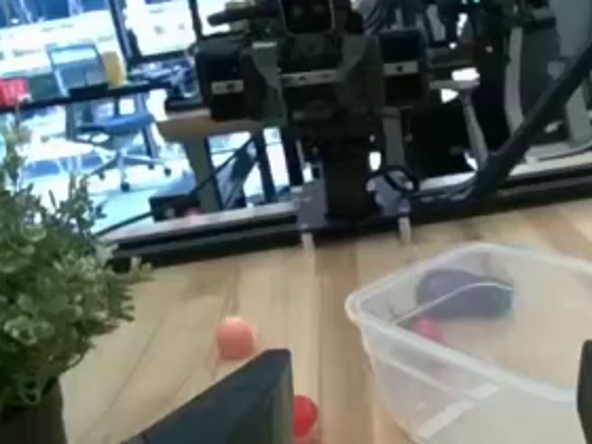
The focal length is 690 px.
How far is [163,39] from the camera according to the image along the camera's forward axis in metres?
3.720

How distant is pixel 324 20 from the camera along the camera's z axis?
57.0cm

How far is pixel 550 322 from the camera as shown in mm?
398

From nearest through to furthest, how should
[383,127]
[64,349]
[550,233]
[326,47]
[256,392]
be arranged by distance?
1. [256,392]
2. [64,349]
3. [326,47]
4. [550,233]
5. [383,127]

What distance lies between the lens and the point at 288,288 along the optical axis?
2.115ft

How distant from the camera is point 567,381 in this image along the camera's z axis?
39.1cm

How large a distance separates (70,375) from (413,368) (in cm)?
32.1

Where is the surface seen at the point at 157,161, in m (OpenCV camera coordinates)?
(-0.679, -0.296, 3.534)

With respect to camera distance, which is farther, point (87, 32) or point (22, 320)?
point (87, 32)

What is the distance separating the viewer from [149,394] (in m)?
0.505

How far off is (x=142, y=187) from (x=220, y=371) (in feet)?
9.354

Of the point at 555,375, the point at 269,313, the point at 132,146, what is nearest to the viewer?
the point at 555,375

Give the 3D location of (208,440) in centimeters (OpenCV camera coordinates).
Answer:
(-0.9, 2.3, 7.3)

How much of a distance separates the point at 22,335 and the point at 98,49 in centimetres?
369.7

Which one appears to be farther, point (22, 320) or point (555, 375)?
point (555, 375)

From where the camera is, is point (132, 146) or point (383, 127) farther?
point (132, 146)

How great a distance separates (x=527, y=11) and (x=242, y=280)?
1.911 metres

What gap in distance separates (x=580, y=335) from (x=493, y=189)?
39.5 cm

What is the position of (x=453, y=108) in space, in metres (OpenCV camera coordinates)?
(0.544, -0.387, 2.331)

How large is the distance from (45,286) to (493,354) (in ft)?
0.910

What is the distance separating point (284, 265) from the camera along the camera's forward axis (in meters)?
0.701

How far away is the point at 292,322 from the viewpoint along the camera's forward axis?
572mm

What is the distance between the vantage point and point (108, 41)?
3769 mm
